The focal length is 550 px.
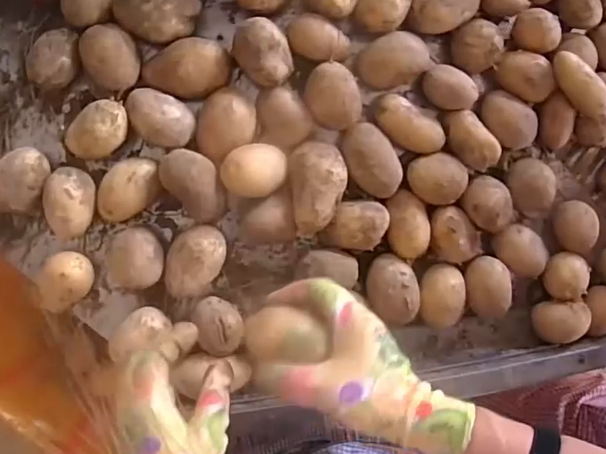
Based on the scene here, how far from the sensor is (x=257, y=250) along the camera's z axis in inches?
19.94

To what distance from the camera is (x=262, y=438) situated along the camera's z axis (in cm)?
56.5

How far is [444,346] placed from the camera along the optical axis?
1.701 ft

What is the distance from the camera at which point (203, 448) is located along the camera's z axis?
335mm
